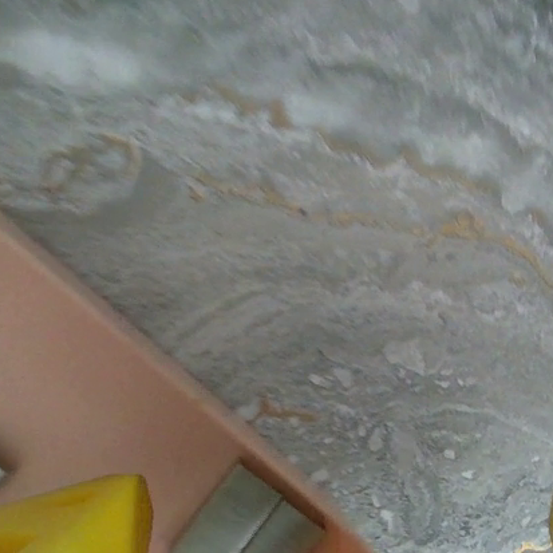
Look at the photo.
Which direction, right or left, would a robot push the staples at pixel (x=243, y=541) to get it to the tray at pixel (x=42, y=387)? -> left
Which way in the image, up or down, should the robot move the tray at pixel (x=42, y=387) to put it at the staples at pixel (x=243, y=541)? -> down
